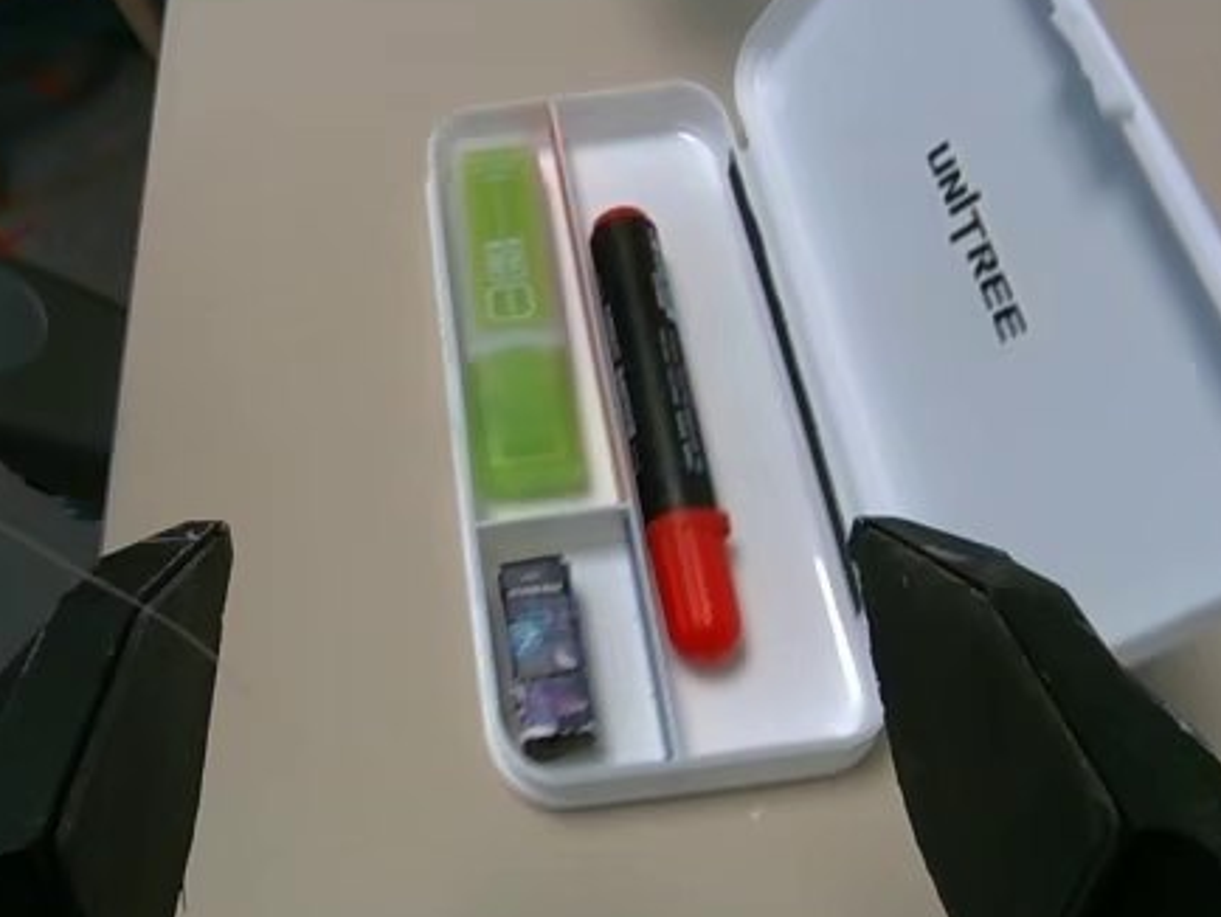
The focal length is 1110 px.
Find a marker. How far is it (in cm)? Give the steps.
Position in the image: (685, 524)
Endpoints: (629, 443), (698, 429)
Size in pixels = sqrt((698 - 629)**2 + (443 - 429)**2) = 70 px
True size ~ 1.7 cm
Distance = focal length * true size / size in pixels = 1110 * 1.7 / 70 = 27.0 cm
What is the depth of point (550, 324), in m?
0.29
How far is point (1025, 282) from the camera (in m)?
0.22
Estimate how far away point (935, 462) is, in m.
0.23
